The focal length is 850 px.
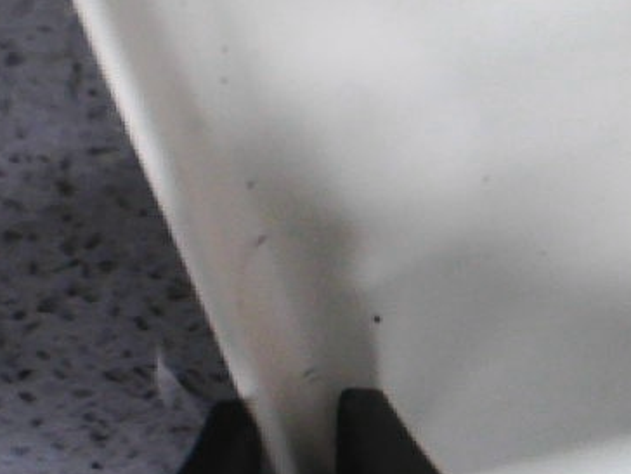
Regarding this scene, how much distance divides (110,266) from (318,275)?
0.029 m

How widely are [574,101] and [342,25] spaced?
0.109ft

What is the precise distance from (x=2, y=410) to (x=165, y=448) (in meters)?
0.024

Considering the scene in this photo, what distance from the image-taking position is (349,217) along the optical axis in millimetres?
119

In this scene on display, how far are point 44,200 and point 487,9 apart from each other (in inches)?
2.53

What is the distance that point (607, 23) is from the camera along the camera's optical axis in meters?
0.115

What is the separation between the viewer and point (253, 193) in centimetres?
11.7

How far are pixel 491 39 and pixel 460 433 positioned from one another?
5.8cm

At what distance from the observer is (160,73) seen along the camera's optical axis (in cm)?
11.2

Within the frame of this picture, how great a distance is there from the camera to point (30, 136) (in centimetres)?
11.4

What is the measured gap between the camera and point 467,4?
0.113m

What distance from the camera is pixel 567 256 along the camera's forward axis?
12.4cm

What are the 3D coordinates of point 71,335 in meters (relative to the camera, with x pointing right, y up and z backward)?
(-0.035, -0.014, -0.122)

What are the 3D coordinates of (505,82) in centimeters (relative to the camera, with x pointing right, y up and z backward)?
(2.5, 2.1, -11.6)

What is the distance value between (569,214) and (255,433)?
5.4cm

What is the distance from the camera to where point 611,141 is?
0.392ft

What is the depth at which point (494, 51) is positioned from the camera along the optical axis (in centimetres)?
11.5

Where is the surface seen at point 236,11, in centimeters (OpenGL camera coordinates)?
(-1.0, 2.9, -11.0)
